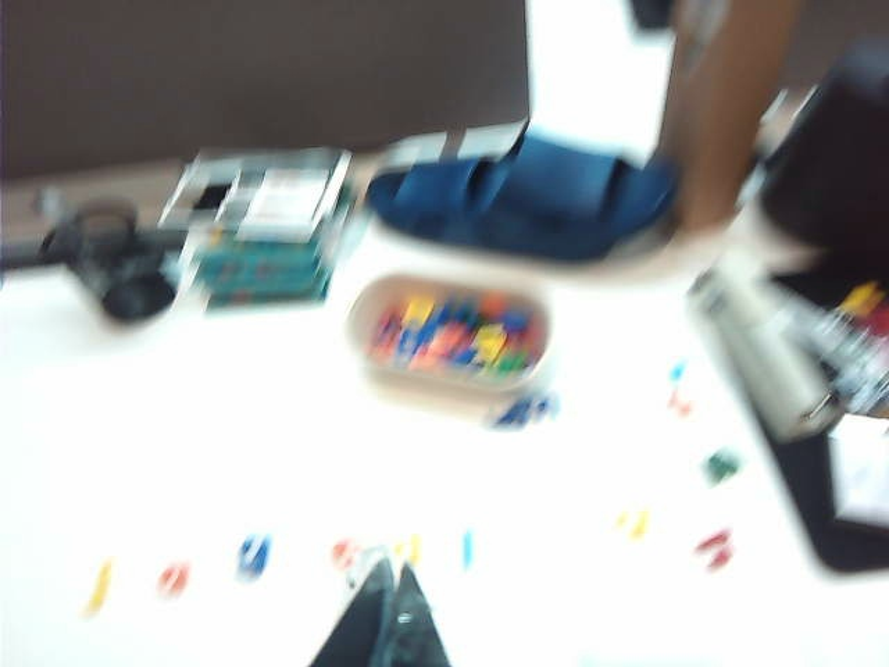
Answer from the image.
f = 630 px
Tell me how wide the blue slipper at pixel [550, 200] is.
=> 11.1 cm
